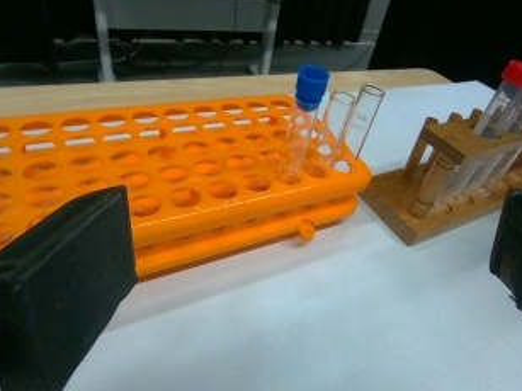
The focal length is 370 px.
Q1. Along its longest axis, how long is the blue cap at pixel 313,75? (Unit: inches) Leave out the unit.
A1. 0.9

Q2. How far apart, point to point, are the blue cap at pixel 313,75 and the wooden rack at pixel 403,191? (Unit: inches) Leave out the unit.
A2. 6.2

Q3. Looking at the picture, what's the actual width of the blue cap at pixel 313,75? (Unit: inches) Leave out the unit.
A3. 0.6

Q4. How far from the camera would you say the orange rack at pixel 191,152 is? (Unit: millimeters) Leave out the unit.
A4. 247

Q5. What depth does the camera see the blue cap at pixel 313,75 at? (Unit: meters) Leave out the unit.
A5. 0.191

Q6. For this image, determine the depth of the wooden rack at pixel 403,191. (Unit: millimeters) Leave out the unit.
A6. 308

